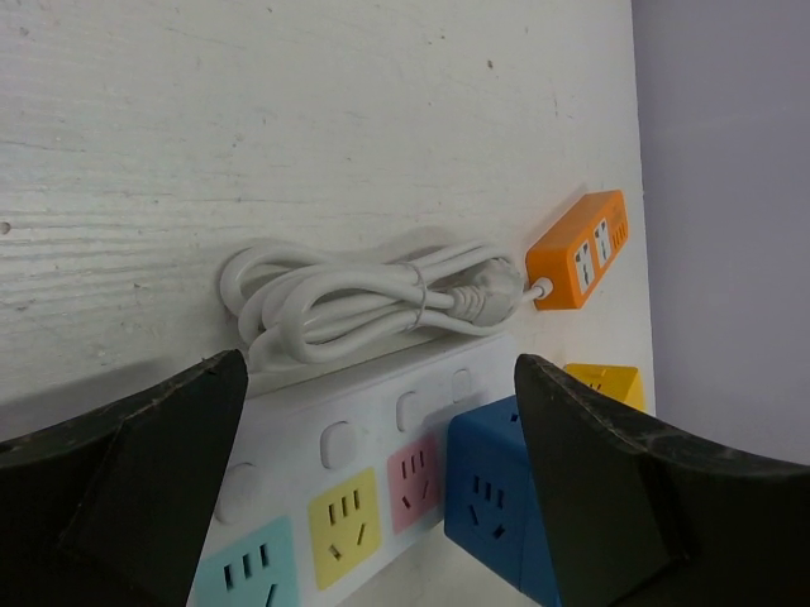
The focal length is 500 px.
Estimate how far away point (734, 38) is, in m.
0.594
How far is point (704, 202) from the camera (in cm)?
63.7
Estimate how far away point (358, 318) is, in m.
0.199
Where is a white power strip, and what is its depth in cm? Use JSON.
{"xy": [330, 445], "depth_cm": 17.2}
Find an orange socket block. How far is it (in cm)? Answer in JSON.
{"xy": [575, 253], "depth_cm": 35.9}
